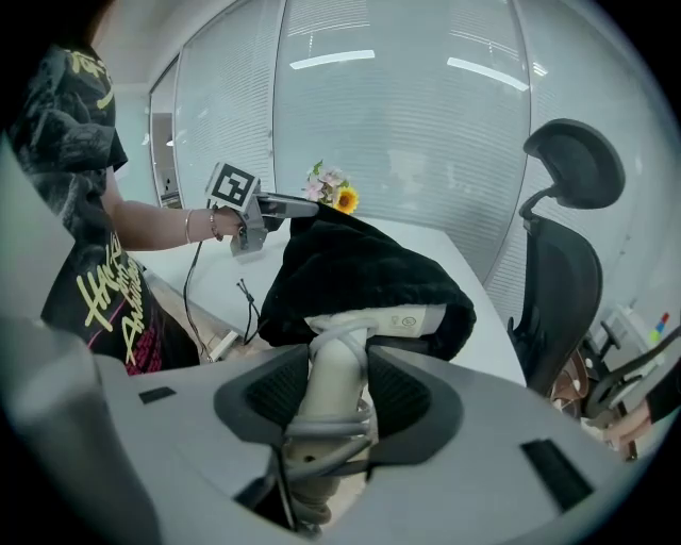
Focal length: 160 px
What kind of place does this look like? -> An office with glass partitions
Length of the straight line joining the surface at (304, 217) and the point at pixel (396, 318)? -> 27.0 cm
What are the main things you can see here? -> Black fabric item, beige object wrapped in cord, flowers, office chair, gripper, person
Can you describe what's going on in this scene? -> A person in a dark printed T-shirt uses a hand-held gripper with a square black-and-white marker to hold up a soft black fabric item. In front of it, dark gripper fingers surround a beige object with a cord wound around it. Behind them are a bunch of flowers, a black chair and glass partitions with blinds.
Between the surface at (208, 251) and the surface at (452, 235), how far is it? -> 87.0 cm
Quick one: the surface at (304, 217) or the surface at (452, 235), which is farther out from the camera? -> The surface at (452, 235)
